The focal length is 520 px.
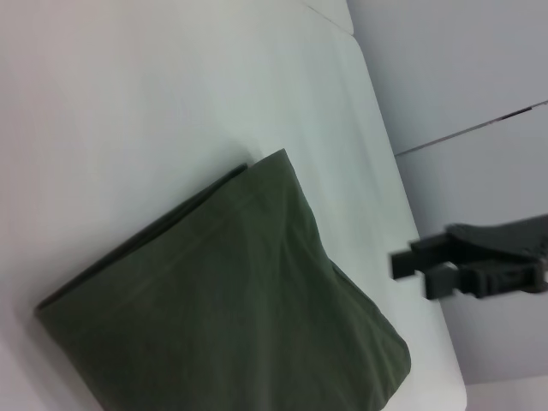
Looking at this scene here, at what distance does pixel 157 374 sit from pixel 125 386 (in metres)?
0.016

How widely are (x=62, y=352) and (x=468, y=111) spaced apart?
2.336 feet

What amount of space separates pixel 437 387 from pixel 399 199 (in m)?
0.268

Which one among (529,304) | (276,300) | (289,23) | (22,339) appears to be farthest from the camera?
(529,304)

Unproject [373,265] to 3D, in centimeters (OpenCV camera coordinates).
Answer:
(12.4, 6.6, 61.5)

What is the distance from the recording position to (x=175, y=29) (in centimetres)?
39.9

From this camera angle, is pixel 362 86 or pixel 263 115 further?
pixel 362 86

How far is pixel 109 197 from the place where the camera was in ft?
0.962

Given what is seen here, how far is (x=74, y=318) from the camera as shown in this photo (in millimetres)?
234

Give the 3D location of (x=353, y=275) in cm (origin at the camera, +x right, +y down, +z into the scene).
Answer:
(9.0, 7.1, 55.5)

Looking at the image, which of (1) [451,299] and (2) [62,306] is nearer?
(2) [62,306]

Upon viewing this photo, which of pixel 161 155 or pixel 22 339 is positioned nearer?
pixel 22 339

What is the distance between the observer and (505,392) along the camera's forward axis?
80.8 cm

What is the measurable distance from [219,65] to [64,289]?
0.837ft

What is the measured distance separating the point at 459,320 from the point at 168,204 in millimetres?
621

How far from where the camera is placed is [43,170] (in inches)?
10.32

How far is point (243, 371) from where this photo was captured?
299 mm

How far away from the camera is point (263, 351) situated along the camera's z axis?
0.321 m

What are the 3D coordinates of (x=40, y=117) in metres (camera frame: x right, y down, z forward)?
(-0.117, -0.047, 0.270)

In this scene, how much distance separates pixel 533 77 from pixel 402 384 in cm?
47.3

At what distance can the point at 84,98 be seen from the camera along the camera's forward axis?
300 millimetres

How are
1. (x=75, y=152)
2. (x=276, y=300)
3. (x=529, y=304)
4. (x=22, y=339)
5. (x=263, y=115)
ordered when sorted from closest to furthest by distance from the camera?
(x=22, y=339) → (x=75, y=152) → (x=276, y=300) → (x=263, y=115) → (x=529, y=304)

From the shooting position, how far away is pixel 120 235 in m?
0.291
